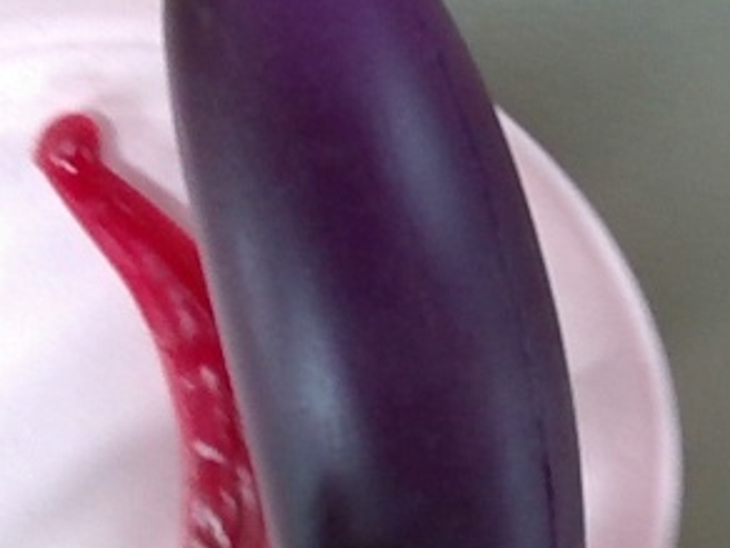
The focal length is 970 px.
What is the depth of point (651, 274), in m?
0.196
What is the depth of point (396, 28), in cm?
9.8
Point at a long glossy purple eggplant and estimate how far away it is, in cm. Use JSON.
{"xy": [376, 266], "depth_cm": 9.6}
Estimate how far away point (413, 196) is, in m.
0.097
